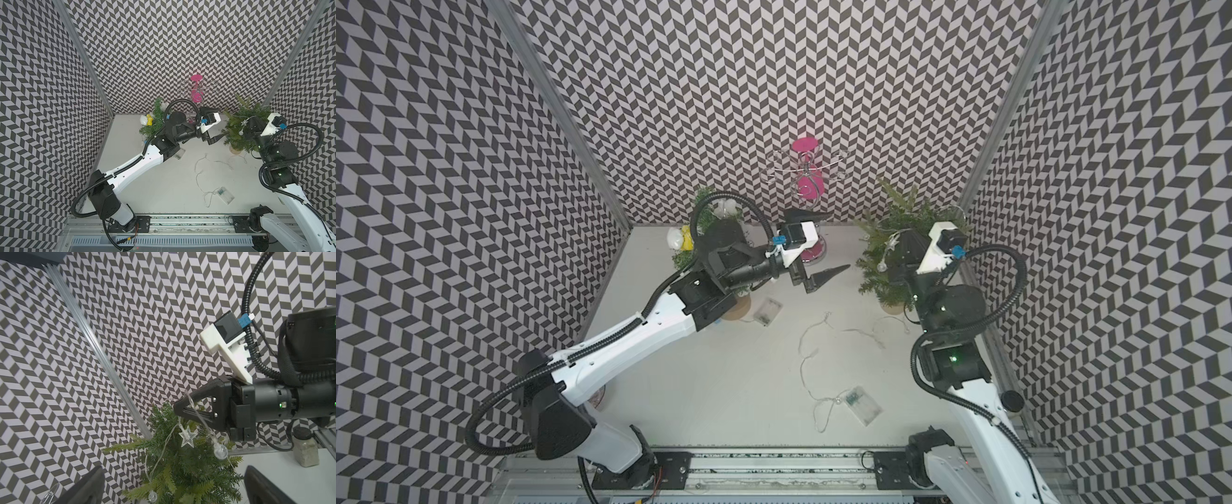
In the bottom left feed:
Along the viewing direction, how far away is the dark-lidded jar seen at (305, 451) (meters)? Roughly 0.400 meters
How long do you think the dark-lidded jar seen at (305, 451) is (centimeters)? Roughly 11.5 centimeters
